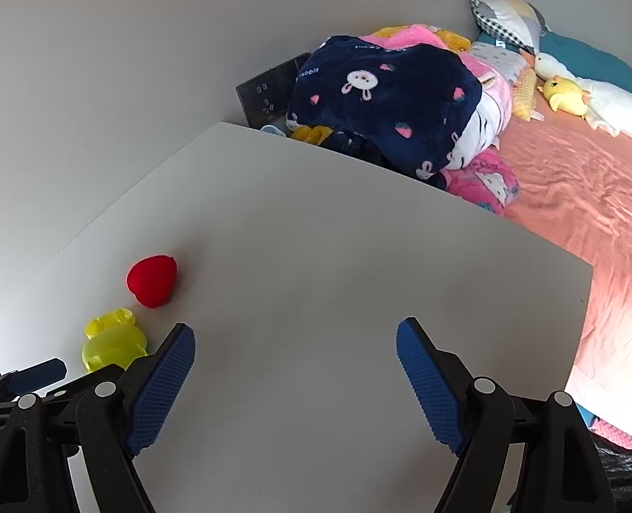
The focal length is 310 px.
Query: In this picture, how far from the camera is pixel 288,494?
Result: 5.1 in.
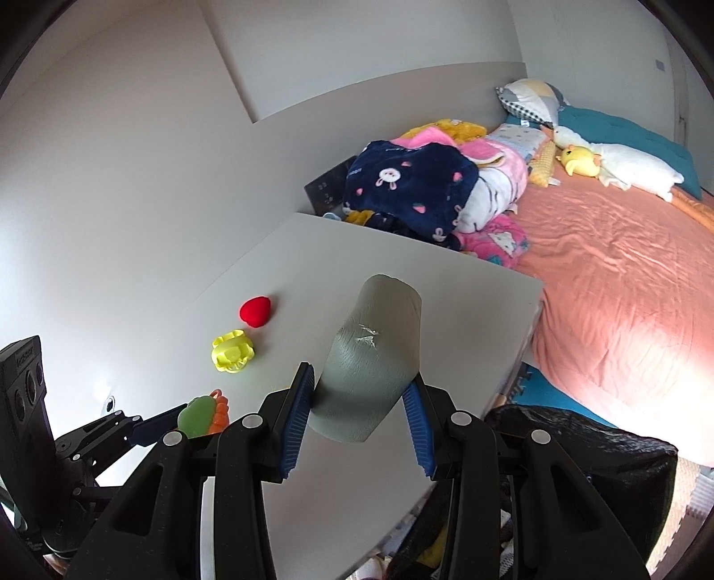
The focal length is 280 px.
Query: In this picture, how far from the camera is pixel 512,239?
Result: 22.0 in.
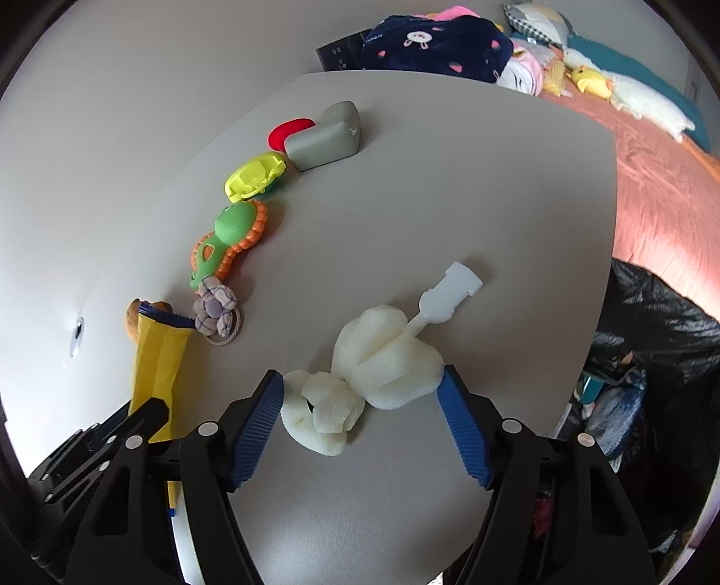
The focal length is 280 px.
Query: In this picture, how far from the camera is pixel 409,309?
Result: 5.4 in.
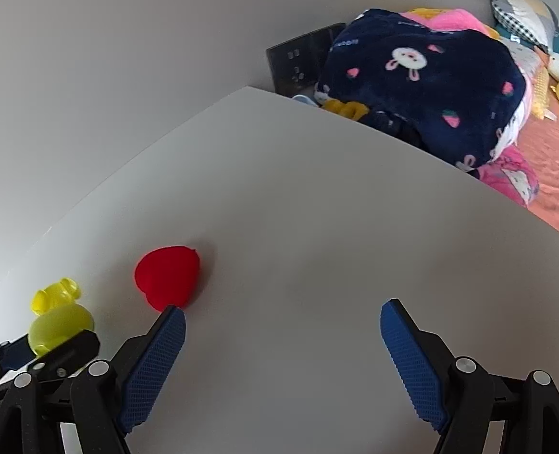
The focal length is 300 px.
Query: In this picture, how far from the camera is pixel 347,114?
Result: 14.8 in.
